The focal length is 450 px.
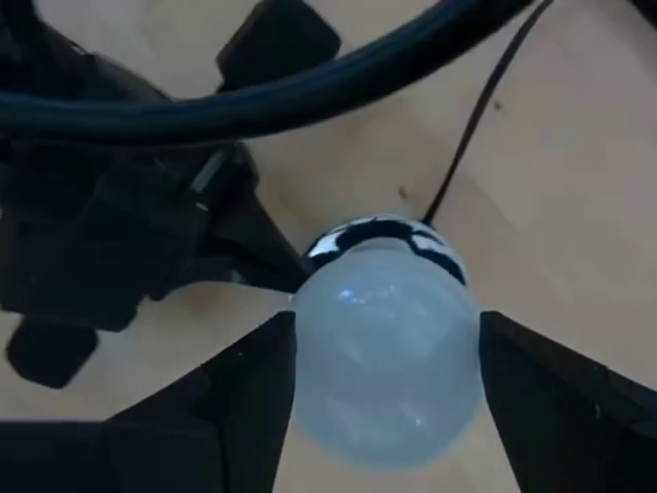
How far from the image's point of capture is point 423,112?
0.249m

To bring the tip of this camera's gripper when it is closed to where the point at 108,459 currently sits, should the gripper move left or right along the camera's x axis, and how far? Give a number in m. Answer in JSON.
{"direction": "left", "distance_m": 0.032}

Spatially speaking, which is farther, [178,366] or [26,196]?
[178,366]

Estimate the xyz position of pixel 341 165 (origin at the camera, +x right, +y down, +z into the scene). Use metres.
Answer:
(0.008, -0.046, 0.254)

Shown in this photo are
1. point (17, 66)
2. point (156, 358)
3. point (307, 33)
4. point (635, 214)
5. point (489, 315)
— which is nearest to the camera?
point (489, 315)

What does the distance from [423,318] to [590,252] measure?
0.178 metres

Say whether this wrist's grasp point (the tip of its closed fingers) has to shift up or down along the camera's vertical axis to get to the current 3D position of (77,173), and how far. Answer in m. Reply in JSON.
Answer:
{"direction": "up", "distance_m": 0.040}

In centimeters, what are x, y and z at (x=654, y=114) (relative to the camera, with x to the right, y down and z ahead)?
(17.8, -7.2, 23.5)

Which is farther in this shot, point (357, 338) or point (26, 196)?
point (26, 196)

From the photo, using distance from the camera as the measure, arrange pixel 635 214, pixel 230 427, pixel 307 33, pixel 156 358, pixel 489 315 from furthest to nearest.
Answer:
pixel 156 358 > pixel 635 214 > pixel 307 33 > pixel 489 315 > pixel 230 427

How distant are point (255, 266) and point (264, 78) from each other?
0.256 ft

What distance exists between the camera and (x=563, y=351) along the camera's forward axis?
80mm

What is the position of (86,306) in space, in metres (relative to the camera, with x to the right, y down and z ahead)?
(-0.079, 0.020, 0.148)

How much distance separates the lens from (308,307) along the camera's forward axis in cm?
11.4

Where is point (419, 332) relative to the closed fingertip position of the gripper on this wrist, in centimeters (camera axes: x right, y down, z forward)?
(0.8, 0.2, 0.1)

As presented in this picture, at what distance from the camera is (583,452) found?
0.209 feet

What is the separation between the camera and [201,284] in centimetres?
26.4

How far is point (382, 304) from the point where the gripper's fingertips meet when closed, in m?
0.005

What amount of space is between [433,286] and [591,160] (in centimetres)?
18.3

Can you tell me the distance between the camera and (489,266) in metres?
0.246

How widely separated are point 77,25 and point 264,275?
0.200 metres

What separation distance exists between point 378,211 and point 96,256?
153 mm

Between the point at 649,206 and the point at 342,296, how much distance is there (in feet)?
0.704

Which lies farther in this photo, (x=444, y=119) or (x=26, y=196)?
(x=444, y=119)

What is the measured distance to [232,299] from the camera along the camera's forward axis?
26.2 cm

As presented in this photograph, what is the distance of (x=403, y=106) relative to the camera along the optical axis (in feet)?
0.819

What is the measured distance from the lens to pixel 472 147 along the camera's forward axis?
24.6 centimetres
